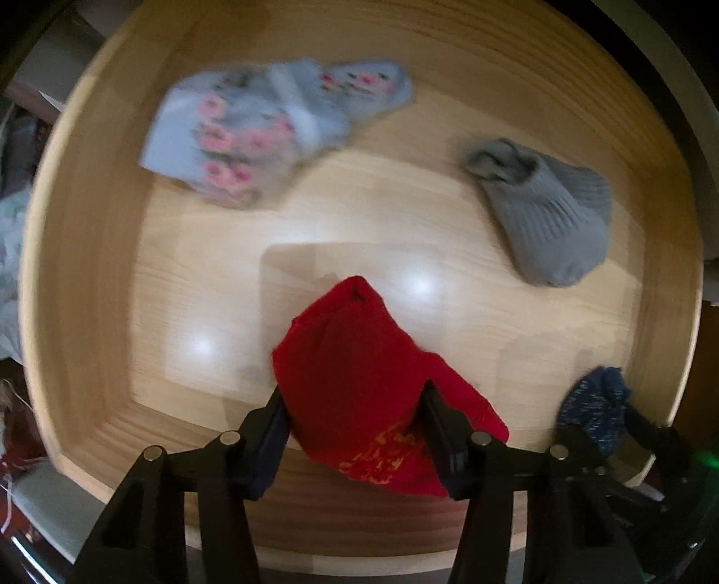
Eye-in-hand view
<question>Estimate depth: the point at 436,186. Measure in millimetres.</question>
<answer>about 126 mm</answer>
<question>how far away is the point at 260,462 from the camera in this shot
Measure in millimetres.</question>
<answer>about 68 mm</answer>
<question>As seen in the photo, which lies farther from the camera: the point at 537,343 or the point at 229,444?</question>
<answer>the point at 537,343</answer>
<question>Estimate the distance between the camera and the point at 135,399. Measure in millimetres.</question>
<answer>about 122 mm</answer>
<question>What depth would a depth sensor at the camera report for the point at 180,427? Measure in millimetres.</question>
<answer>about 120 mm</answer>
